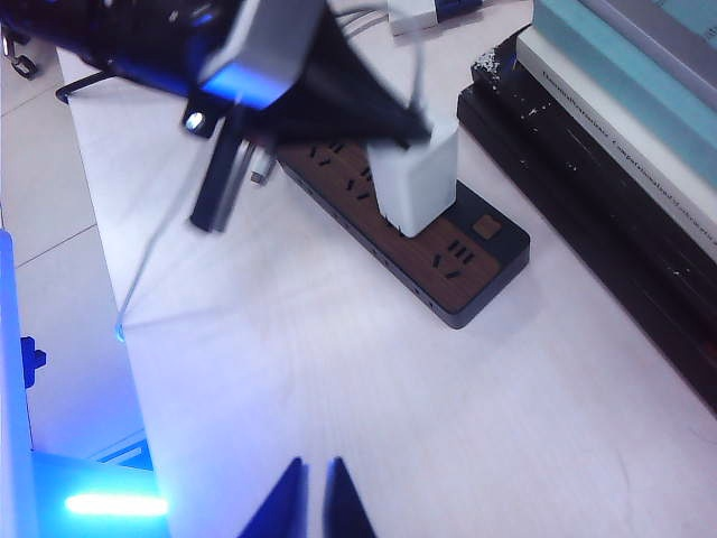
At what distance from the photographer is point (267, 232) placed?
39.2 cm

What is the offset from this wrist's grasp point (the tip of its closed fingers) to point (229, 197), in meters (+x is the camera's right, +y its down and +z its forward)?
(-0.059, -0.072, 0.160)

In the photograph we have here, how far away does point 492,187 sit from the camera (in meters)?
0.361

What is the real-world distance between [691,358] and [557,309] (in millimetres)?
75

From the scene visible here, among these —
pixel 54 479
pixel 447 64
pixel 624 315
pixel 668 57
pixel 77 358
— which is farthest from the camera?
pixel 77 358

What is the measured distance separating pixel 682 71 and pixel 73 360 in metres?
1.497

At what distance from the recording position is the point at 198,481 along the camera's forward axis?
1.102 ft

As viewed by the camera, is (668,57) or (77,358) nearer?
(668,57)

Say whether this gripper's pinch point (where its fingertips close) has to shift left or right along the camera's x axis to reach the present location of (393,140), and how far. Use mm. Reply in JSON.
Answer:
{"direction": "right", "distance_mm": 24}

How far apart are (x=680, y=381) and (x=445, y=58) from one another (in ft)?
0.938

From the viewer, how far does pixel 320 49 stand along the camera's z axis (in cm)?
23.7

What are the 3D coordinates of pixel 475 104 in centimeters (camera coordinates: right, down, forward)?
(7.7, -11.3, 35.6)

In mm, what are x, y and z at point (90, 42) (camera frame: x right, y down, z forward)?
(-123, -101, 228)

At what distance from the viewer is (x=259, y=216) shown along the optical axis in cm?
39.9

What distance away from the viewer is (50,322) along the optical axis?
56.38 inches

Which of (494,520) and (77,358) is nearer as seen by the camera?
(494,520)

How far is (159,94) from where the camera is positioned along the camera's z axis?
0.473m

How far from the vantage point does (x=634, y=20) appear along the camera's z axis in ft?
0.856

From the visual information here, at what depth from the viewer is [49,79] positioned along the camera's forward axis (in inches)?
71.38

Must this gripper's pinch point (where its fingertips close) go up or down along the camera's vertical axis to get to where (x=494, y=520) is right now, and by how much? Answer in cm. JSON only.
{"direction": "down", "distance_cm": 10.5}

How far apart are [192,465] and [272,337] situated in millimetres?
98

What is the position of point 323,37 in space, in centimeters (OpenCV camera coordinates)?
(-1.9, -10.6, 23.6)

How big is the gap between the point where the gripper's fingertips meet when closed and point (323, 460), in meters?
0.242

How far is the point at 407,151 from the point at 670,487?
22.9cm

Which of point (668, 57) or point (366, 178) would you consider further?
point (366, 178)

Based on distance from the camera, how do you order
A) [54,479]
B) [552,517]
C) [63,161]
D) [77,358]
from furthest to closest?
[63,161], [77,358], [54,479], [552,517]

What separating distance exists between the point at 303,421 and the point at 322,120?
194mm
